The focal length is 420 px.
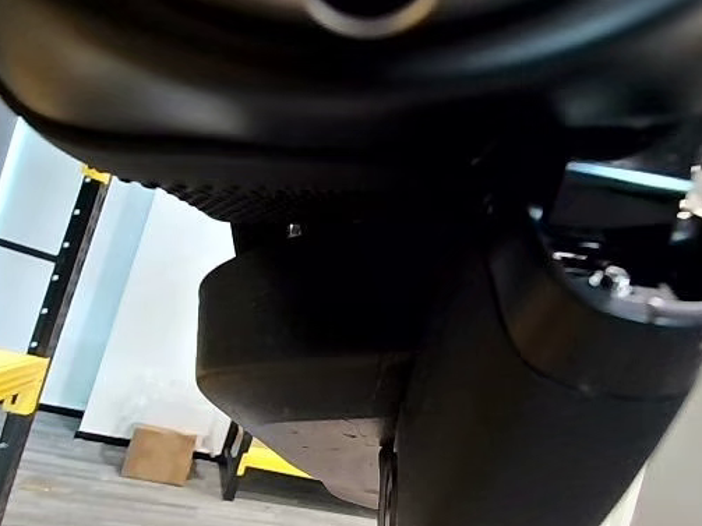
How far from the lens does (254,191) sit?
6.6 centimetres

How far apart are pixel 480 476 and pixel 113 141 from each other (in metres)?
0.073

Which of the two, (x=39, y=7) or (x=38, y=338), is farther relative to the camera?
(x=38, y=338)

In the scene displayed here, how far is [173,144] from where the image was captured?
0.191ft

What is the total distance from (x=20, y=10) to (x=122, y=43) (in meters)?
0.011

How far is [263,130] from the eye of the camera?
0.184 ft

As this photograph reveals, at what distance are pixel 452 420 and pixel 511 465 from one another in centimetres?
1.1

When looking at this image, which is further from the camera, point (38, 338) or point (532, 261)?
point (38, 338)

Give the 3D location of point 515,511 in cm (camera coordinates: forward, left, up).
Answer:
(6.7, -2.8, -4.2)

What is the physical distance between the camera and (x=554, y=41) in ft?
0.155

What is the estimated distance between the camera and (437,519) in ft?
0.239

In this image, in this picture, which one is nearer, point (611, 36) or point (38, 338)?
point (611, 36)

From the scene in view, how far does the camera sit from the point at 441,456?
0.223 feet

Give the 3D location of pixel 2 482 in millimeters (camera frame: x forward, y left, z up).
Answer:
(666, 573, -360)

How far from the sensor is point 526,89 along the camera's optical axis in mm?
50

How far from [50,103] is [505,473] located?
0.268 ft

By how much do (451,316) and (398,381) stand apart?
0.023 m

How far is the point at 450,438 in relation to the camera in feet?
0.216

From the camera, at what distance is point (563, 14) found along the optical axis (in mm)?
46

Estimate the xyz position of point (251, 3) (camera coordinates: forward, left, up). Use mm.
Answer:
(49, 11, 28)

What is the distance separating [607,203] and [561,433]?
0.032m
